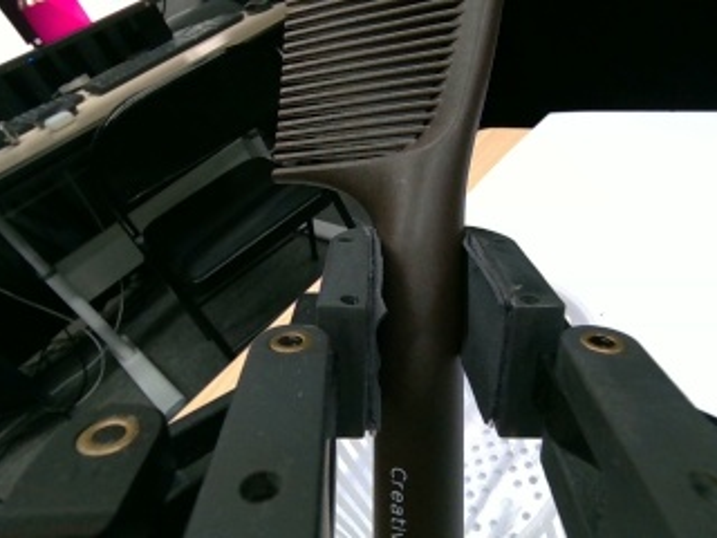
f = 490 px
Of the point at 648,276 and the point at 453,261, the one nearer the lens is the point at 453,261.
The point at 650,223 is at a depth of 13.6 inches.
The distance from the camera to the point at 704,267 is 11.7 inches.
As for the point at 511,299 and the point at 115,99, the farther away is the point at 115,99.
